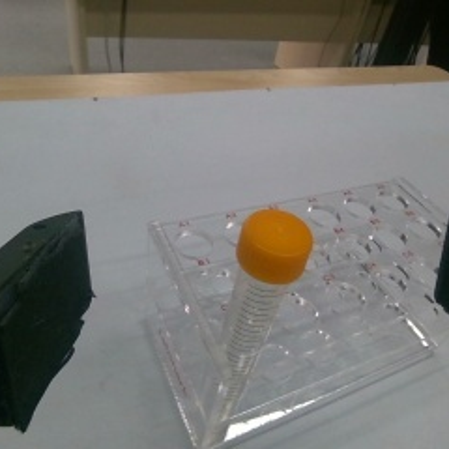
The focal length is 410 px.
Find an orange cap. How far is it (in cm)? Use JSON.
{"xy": [274, 244], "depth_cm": 11.2}
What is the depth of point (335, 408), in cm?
20.7
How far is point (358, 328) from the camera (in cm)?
16.4
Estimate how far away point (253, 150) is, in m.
0.378
